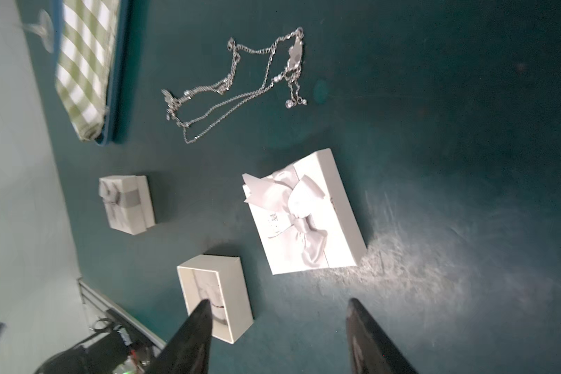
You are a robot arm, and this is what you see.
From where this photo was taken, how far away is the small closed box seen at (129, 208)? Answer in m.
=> 0.318
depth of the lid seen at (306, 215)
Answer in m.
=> 0.165
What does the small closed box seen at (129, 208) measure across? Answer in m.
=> 0.072
